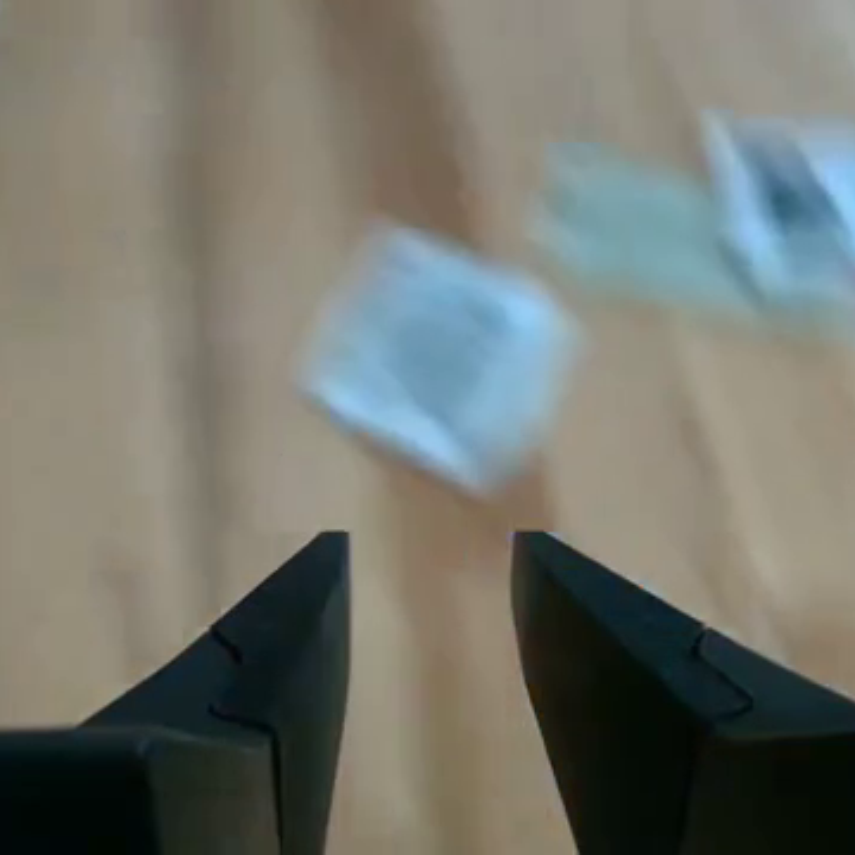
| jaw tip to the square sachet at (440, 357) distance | 99 millimetres |
